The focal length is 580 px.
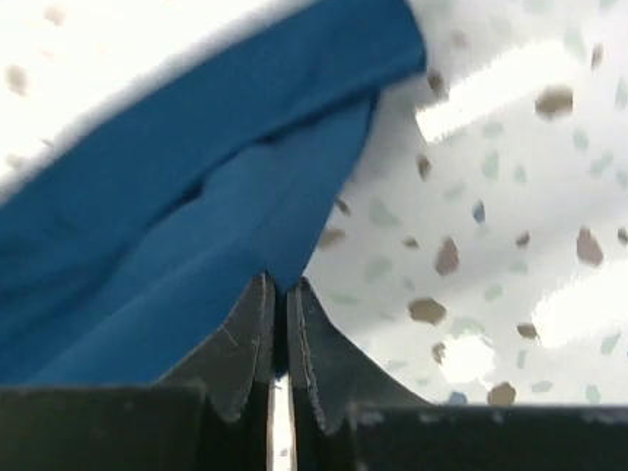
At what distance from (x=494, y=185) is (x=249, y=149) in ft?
0.458

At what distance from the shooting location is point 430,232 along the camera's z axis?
1.112ft

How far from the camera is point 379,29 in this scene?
1.032 feet

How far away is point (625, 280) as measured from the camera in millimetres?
312

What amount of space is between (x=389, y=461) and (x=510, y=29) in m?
0.325

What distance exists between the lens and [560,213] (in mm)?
318

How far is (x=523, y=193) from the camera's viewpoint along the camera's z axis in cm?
32.2

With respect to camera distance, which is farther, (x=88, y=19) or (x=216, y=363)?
(x=88, y=19)

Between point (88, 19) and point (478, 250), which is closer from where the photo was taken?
point (478, 250)

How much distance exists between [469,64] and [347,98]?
0.233 ft

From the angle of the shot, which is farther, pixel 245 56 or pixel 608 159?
pixel 245 56

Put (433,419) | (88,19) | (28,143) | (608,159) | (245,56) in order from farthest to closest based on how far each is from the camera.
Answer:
(28,143), (88,19), (245,56), (608,159), (433,419)

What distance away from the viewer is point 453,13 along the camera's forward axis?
321 mm

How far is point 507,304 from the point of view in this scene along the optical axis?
1.086ft

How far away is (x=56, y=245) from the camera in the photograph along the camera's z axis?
0.376 m

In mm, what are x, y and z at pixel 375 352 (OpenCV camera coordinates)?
(37, 71, 357)

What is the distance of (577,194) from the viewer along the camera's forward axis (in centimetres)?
31.4

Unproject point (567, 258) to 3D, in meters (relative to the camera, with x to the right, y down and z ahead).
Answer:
(0.138, 0.013, 0.319)

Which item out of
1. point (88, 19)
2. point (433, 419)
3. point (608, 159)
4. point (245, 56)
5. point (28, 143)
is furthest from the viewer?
point (28, 143)

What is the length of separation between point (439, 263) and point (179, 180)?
0.162 meters

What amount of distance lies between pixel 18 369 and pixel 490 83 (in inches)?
14.37

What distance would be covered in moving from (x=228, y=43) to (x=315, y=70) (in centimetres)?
6.0

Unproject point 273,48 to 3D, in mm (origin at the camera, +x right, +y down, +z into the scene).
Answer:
(-24, -107, 325)
